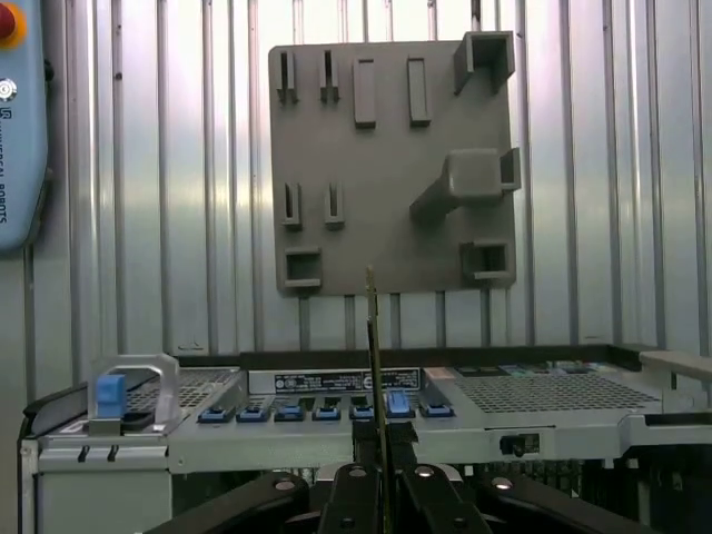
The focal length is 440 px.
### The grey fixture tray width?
200mm

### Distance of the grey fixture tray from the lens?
377mm

